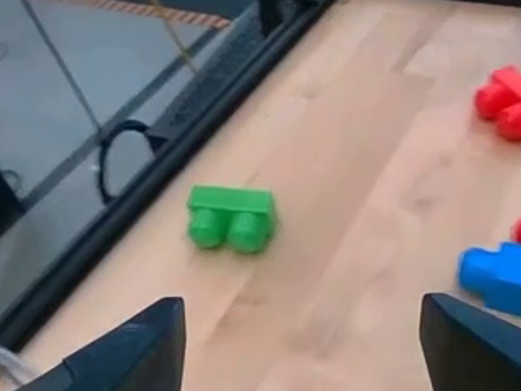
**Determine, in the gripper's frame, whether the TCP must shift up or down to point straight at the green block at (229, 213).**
down

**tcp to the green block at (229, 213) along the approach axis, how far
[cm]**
~27.2 centimetres

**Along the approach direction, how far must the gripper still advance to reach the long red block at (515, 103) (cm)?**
~34.5 centimetres

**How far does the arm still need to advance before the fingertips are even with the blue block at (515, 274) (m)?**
~0.191 metres

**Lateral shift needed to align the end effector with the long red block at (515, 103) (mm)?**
right by 203 millimetres

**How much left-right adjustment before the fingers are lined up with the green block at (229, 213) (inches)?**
left by 1.1 inches

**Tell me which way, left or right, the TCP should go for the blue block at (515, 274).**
right

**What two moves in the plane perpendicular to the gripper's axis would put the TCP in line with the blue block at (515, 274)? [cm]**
right by 14.5 centimetres / down by 7.3 centimetres

